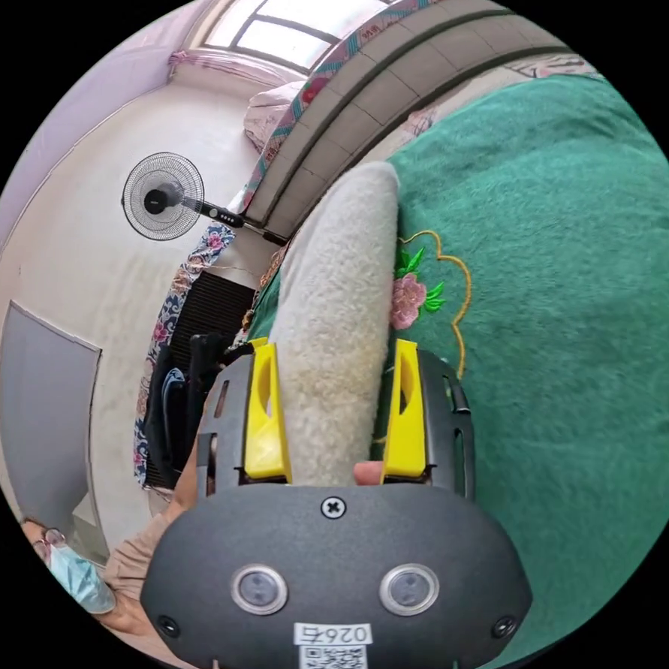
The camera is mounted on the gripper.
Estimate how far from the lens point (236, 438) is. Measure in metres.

0.065 m

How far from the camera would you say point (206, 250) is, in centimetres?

129.5 cm

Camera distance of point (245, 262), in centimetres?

145.4 cm

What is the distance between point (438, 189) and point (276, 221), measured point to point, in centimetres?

158.0 cm

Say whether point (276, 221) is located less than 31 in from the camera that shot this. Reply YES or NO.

NO

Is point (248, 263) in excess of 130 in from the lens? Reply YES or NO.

NO

